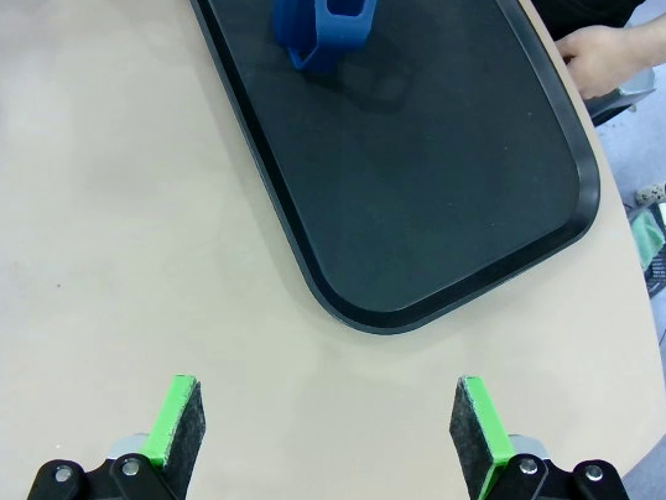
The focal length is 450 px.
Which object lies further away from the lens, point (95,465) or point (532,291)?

Point (532,291)

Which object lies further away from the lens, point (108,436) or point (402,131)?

Point (402,131)

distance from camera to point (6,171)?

About 25.3 cm

